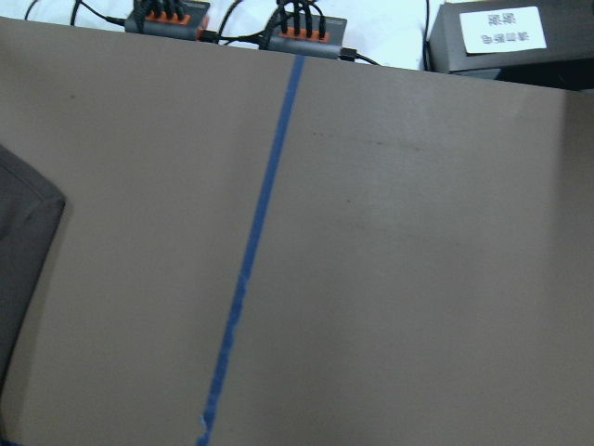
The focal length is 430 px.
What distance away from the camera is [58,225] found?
16.03 inches

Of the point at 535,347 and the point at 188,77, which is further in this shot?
the point at 188,77

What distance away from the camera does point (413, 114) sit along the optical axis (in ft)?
1.31

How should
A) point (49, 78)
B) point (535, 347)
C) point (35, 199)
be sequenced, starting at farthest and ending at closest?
point (49, 78) → point (35, 199) → point (535, 347)

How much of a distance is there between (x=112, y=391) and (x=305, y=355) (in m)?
0.17

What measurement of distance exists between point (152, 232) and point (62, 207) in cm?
9.5

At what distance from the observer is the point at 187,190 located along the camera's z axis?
40.2 cm

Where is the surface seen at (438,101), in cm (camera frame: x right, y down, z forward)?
(13.1, -11.1, 39.9)

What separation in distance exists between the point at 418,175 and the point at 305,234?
11.4 cm

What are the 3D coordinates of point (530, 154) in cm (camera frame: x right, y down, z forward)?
(20.7, -6.0, 38.2)

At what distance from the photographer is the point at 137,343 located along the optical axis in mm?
377

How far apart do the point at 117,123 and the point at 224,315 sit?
0.22 metres

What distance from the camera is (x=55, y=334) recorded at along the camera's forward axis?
1.265ft

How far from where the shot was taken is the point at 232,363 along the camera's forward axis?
1.202 ft

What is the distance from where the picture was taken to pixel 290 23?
42.9 centimetres

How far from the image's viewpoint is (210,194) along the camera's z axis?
39.9 cm

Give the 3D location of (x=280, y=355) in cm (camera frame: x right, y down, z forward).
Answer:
(-1.5, 11.4, 36.5)

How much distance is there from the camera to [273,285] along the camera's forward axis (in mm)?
377

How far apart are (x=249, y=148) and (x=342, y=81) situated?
111mm

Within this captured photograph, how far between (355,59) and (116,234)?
308 millimetres

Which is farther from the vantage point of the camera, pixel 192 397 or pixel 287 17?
pixel 287 17

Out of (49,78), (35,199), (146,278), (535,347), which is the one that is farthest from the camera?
(49,78)

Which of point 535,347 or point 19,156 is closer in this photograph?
point 535,347
